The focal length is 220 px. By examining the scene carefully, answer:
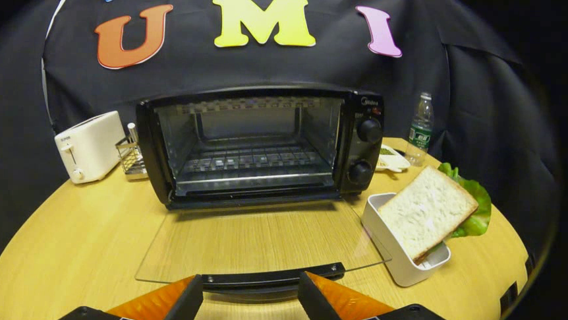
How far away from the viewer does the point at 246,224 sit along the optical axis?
0.272 m

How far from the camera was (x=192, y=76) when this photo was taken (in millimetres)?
548

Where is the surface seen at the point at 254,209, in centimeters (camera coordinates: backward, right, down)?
(-30.5, -4.4, 8.4)

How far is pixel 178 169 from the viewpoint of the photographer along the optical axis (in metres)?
0.298

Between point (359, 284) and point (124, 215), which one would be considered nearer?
point (359, 284)

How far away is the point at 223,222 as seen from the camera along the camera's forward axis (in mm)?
274

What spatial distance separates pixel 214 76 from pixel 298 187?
0.476 m

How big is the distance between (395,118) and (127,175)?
88.6 cm

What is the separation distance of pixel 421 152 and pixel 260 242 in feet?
1.484

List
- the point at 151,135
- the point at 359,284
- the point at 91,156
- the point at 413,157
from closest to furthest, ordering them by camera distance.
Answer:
the point at 359,284, the point at 151,135, the point at 91,156, the point at 413,157

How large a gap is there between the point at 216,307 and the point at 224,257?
0.240ft

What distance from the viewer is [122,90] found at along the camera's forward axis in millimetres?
497

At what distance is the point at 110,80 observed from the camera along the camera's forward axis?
470mm

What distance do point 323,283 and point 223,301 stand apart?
4.66 inches

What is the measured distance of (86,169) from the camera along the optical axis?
319 millimetres

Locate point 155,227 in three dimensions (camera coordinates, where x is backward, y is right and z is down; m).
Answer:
(-0.248, -0.185, 0.108)

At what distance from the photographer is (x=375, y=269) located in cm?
20.0

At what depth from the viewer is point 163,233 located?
0.240 metres

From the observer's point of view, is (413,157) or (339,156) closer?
(339,156)

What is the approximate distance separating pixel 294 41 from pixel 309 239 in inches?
25.21

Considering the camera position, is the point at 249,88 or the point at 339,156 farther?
the point at 339,156

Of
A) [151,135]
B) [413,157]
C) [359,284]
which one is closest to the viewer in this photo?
[359,284]

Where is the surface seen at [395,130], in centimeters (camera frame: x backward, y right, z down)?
(-75.4, 44.9, -14.5)
